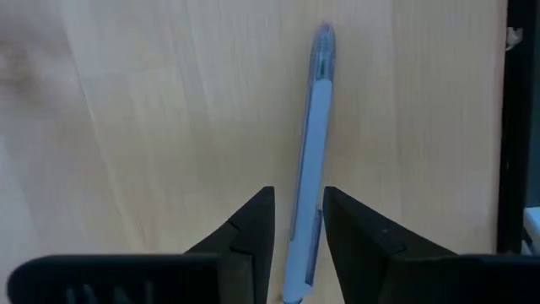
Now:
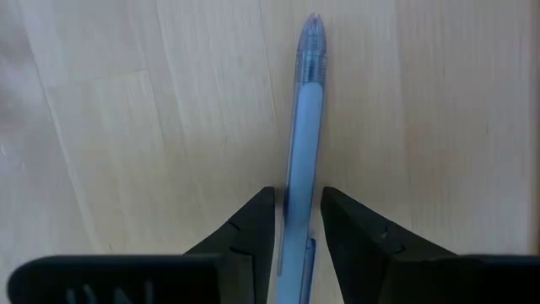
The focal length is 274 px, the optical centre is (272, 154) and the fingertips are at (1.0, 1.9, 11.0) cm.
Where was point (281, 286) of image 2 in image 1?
[293, 250]
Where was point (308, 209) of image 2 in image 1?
[317, 186]
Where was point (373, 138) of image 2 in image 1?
[369, 128]
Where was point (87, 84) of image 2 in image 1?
[121, 76]
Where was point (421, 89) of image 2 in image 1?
[409, 87]
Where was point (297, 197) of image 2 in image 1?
[308, 176]
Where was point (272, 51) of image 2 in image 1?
[289, 52]
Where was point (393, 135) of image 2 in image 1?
[386, 126]
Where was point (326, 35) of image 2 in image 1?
[336, 40]
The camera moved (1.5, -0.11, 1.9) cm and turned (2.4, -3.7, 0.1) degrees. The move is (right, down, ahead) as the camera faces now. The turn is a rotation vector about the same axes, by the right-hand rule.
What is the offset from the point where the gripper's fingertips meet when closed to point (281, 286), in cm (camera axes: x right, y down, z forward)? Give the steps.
Match in image 1: (293, 250)
Lens distortion: small
Without the rotation = (293, 250) rotated by (-2.4, 3.7, -0.1) degrees = (312, 264)
Disparity in x = 312 - 281 = 31 px
Pixels from centre = 312 - 272 = 40 px
Depth = (focal length * move right - pixels from centre * move ahead) / disparity = (274 * 1.5 - 40 * 1.9) / 31 = (411 - 76) / 31 = 335 / 31 = 10.8 cm
Right of the camera = (x - centre x) * depth / focal length = (281 - 272) * 10.8 / 274 = 0.4 cm
Down from the camera = (y - centre y) * depth / focal length = (286 - 154) * 10.8 / 274 = 5.2 cm
From the fingertips = (right, down, depth) - fingertips = (0.4, 5.2, 10.8) - (1.0, 1.9, 11.0) = (-0.6, 3.3, -0.2) cm
Would the fingertips close on that exact spot? no
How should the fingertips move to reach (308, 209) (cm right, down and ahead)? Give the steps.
Match in image 1: (317, 186)
Lens distortion: small
Without the rotation = (317, 186) rotated by (-2.4, 3.7, -0.1) degrees = (336, 198)
Disparity in x = 336 - 308 = 28 px
Pixels from centre = 336 - 272 = 64 px
Depth = (focal length * move right - pixels from centre * move ahead) / disparity = (274 * 1.5 - 64 * 1.9) / 28 = (411 - 121.6) / 28 = 289.4 / 28 = 10.3 cm
Right of the camera = (x - centre x) * depth / focal length = (308 - 272) * 10.3 / 274 = 1.4 cm
Down from the camera = (y - centre y) * depth / focal length = (209 - 154) * 10.3 / 274 = 2.1 cm
From the fingertips = (right, down, depth) - fingertips = (1.4, 2.1, 10.3) - (1.0, 1.9, 11.0) = (0.4, 0.2, -0.7) cm
Would the fingertips close on that exact spot? yes
